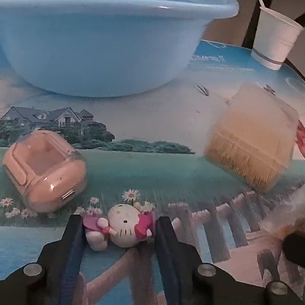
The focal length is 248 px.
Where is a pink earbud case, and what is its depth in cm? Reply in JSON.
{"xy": [44, 177], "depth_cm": 11.9}
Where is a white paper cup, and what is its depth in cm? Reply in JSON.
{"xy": [273, 37], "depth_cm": 27.2}
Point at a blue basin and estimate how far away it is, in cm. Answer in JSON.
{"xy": [96, 44], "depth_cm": 14.4}
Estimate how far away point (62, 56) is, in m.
0.16
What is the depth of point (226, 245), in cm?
13.0
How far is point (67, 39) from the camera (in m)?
0.14
